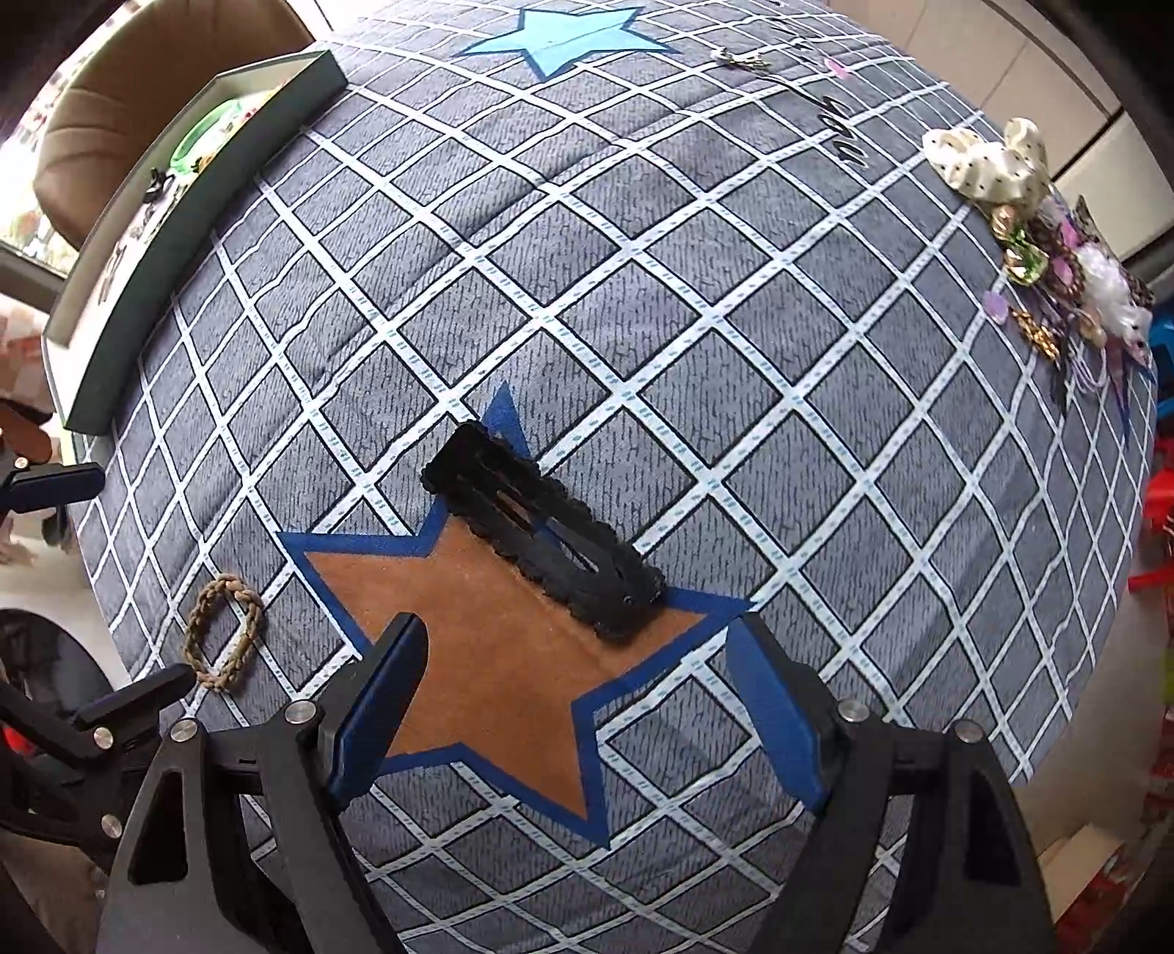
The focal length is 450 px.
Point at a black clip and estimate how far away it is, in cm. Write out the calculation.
Pixel: (544, 533)
Edge pixels: (443, 445), (648, 619)
Size in pixels = √((648 − 443)² + (619 − 445)²) = 269 px
True size ≈ 8.5 cm
Depth = focal length × true size / size in pixels = 450 × 8.5 / 269 = 14.2 cm
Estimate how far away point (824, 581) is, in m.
0.134
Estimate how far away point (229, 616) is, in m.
0.149
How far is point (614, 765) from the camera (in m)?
0.134
